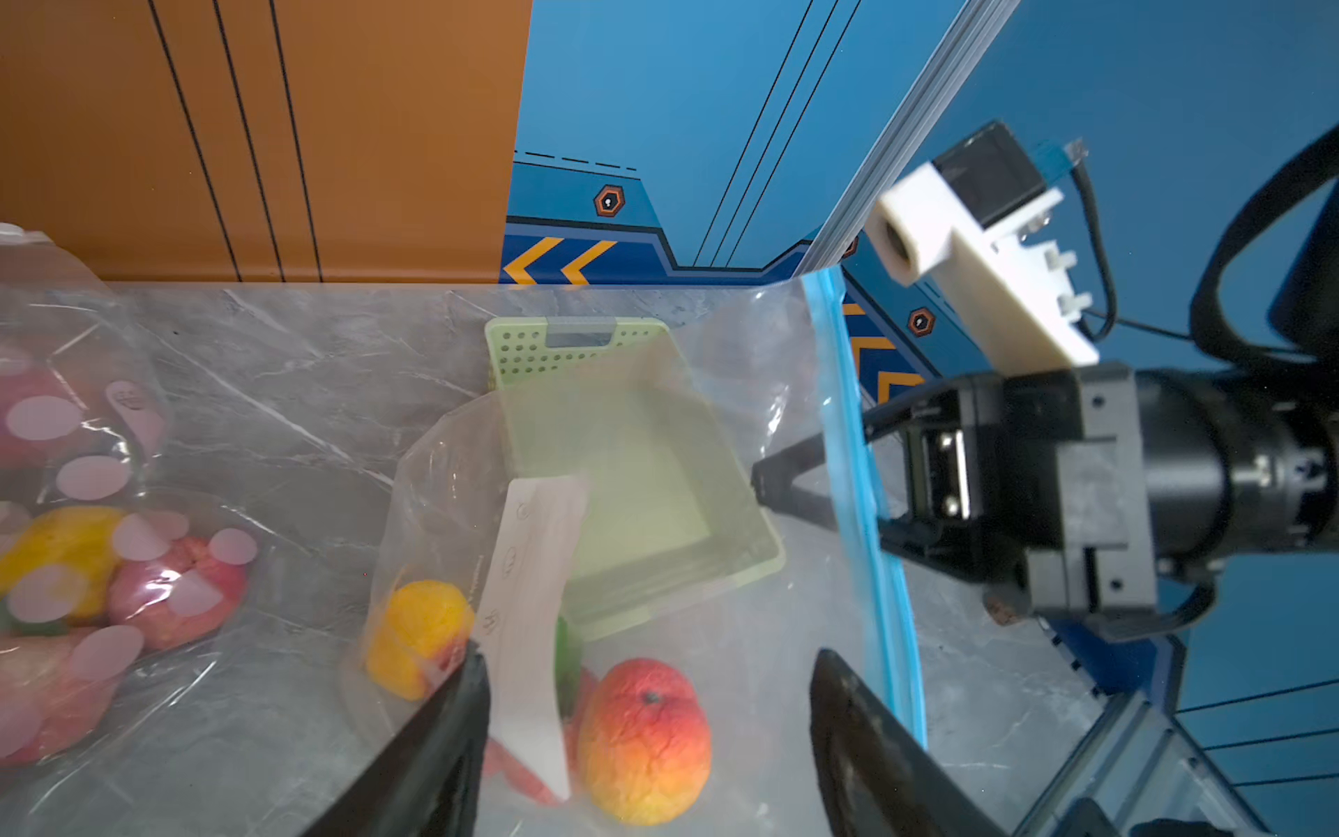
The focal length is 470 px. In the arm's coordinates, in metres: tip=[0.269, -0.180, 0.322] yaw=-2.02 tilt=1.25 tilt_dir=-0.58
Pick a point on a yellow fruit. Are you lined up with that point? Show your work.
Yellow fruit: at (420, 637)
Going straight down, the gripper lands at: (488, 817)
Error right in the picture ≈ -0.067 m
Error up in the picture ≈ 0.077 m
Picture right, in the arm's axes = (cos(yaw), sin(yaw)) = (cos(-2.02), sin(-2.02)) = (-0.434, -0.901)
Picture up, in the arm's axes = (-sin(yaw), cos(yaw)) = (0.901, -0.434)
Move = error right * picture right + error up * picture up = -0.067 * (-0.434, -0.901) + 0.077 * (0.901, -0.434) = (0.098, 0.027) m
Target = tip + move = (0.269, -0.180) + (0.098, 0.027) = (0.367, -0.153) m
Distance to move = sqrt(0.098^2 + 0.027^2) = 0.102 m
Lined up (within 0.02 m)? 0.102 >= 0.02, so no
